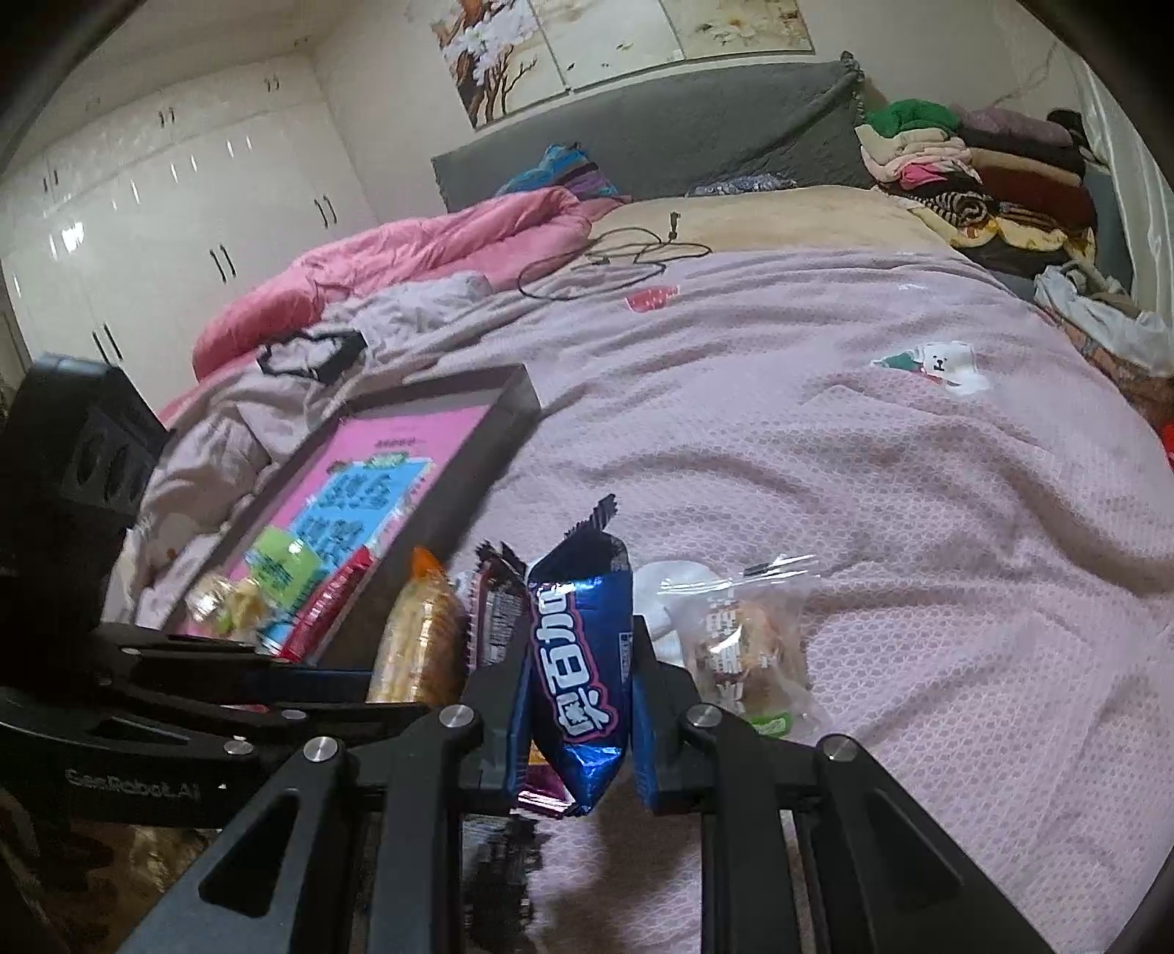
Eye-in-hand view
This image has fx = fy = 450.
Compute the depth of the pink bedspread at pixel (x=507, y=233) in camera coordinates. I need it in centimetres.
84.6 cm
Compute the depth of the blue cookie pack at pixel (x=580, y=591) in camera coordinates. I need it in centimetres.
9.5 cm
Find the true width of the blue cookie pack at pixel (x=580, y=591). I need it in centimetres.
2.1 cm
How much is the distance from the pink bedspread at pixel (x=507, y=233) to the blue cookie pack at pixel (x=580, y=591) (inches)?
39.2 in
